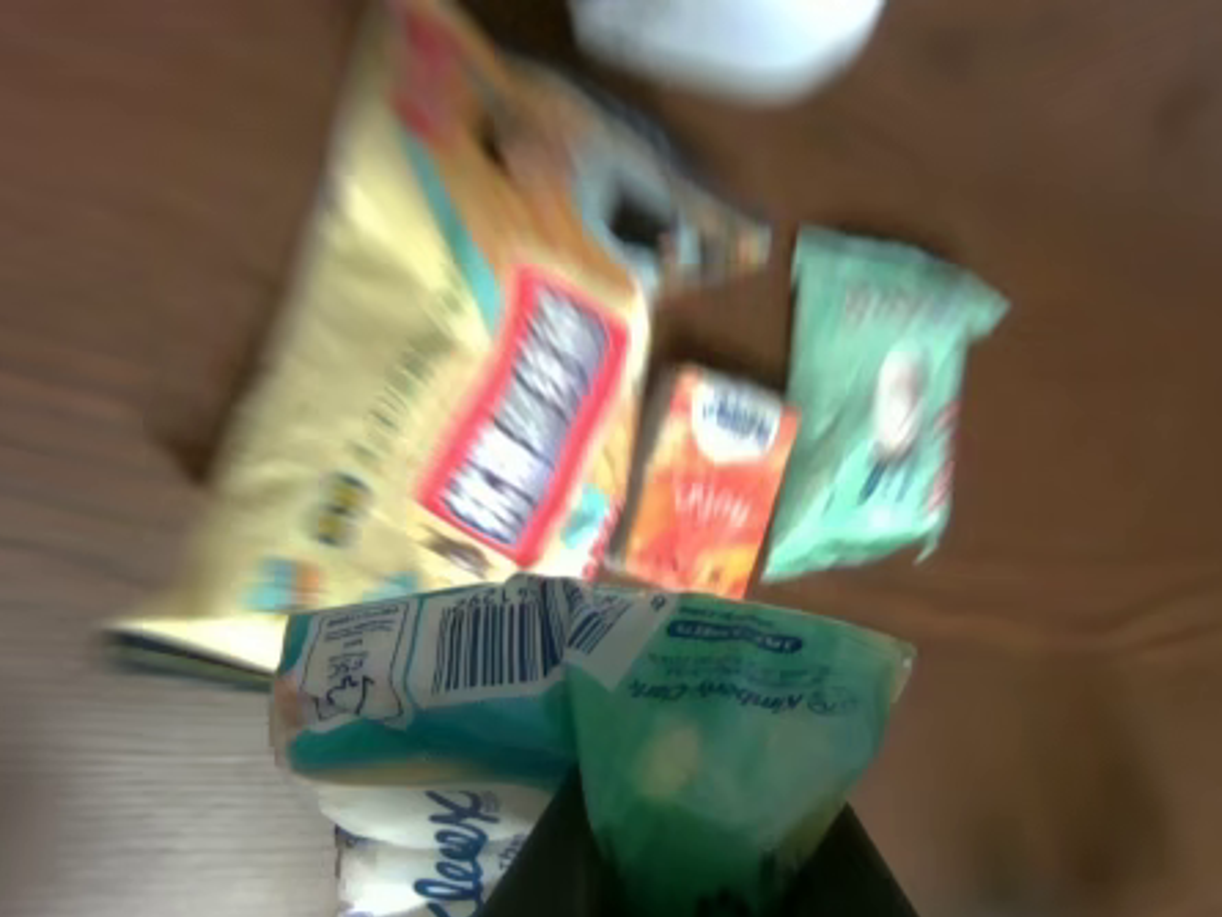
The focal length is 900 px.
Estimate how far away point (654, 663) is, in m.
0.083
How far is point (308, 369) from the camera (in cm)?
24.3
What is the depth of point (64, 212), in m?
0.241
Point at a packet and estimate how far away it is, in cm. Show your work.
Position in the image: (893, 317)
Opposite edges: (874, 558), (904, 246)
Span in pixels = √((904 - 874)² + (558 - 246)²) = 313 px
Real span ≈ 12.1 cm
Depth = focal length · real span / span in pixels = 900 · 12.1 / 313 = 34.8 cm
